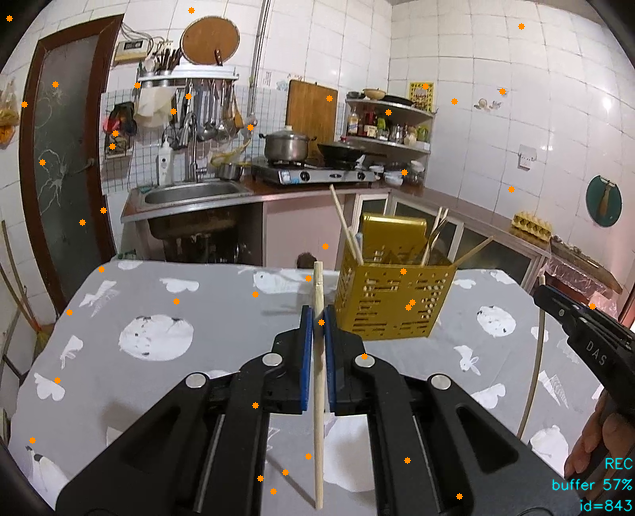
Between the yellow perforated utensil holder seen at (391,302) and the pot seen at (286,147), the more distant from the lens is the pot.
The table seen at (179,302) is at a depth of 357mm.
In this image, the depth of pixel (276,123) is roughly 1472mm.
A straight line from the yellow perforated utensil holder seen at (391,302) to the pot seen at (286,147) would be 1124mm long.
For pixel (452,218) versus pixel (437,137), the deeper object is pixel (437,137).
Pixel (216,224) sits 1035mm from the camera.
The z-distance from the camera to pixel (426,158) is 1838mm.
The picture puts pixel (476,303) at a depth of 435mm.
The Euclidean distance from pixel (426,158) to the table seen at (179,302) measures 2082mm.
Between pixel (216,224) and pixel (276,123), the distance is 878mm.
